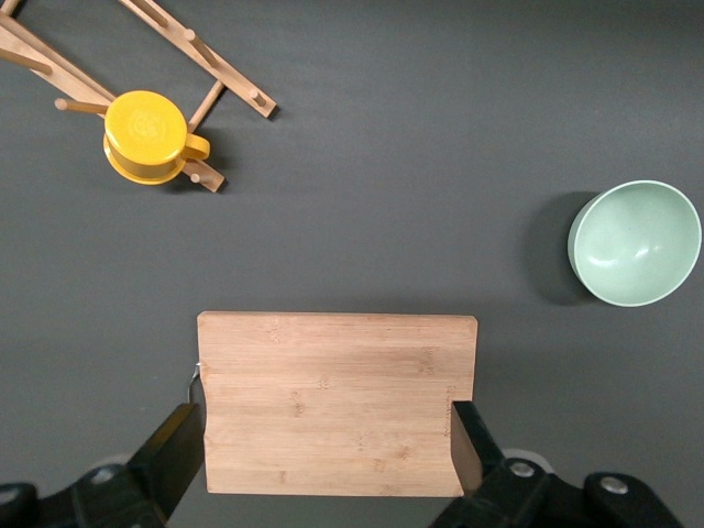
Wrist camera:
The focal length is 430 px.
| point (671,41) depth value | 46 cm |
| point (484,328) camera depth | 51 cm |
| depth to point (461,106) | 47 cm |
